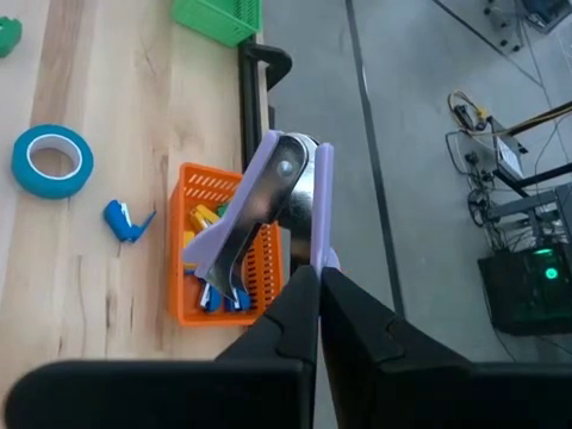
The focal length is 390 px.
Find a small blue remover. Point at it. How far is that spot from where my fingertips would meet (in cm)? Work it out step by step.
Where the fingertips would meet: at (319, 281), depth ≈ 10.9 cm
Small blue remover: at (126, 221), depth ≈ 36.3 cm
Forward = object depth - fingertip depth = 36.3 - 10.9 = 25.4 cm
Right of the fingertips ≈ -15.6 cm
Down from the fingertips ≈ -1.4 cm
Distance = √(forward² + right² + down²) = √(25.4² + (-15.6)² + (-1.4)²) = 29.8 cm
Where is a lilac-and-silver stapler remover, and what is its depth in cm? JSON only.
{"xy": [284, 196], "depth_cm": 11.4}
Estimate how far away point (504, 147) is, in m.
2.98
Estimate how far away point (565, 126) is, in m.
3.72
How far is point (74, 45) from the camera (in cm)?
39.7
